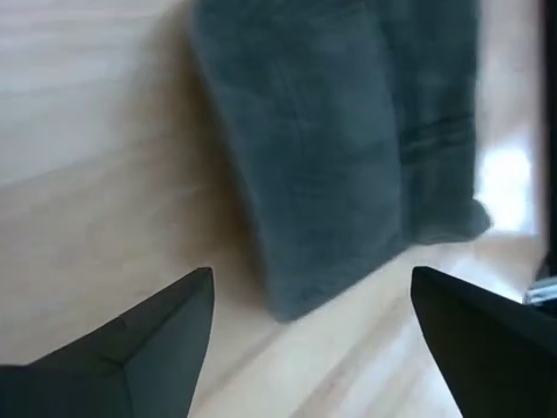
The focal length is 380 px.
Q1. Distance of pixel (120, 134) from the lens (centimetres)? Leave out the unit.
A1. 11.4

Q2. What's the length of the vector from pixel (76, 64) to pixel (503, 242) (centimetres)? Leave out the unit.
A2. 42.6

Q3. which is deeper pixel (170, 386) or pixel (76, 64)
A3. pixel (76, 64)

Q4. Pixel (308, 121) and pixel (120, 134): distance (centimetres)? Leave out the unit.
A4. 5.9

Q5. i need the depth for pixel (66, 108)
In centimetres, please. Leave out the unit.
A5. 10.4

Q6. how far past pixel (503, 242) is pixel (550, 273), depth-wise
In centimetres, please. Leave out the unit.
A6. 11.6

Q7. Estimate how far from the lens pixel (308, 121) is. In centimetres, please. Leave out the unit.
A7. 12.2

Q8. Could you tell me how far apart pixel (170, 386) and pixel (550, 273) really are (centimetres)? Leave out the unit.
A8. 59.7

